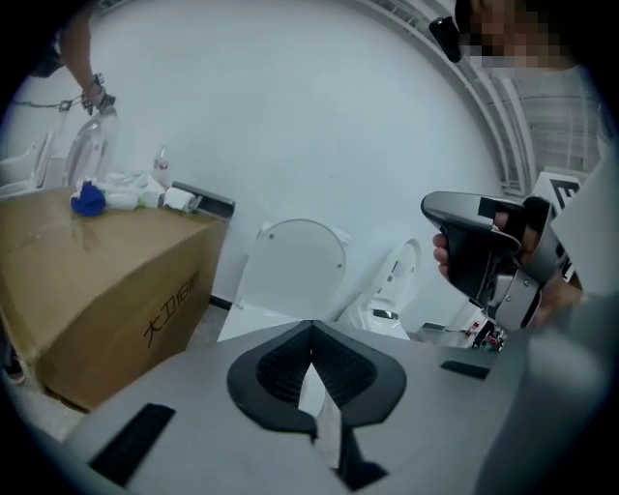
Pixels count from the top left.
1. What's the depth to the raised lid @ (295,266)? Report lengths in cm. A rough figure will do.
Approximately 52 cm.
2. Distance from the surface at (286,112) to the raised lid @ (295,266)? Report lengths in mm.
It comes to 739 mm.
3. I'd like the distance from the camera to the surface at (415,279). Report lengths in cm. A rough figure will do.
About 92 cm from the camera.
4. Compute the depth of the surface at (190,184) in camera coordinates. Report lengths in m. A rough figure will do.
0.60 m, roughly.
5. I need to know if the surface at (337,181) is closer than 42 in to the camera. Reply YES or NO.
YES
